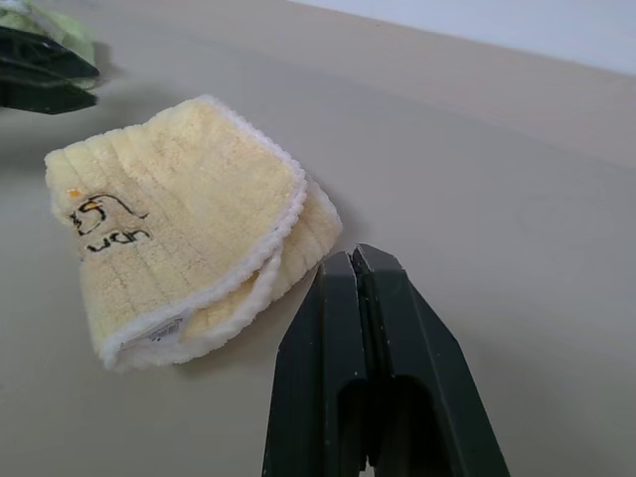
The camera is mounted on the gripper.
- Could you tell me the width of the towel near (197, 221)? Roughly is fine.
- Around 5 in.
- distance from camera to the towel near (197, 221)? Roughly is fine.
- Around 8 in.
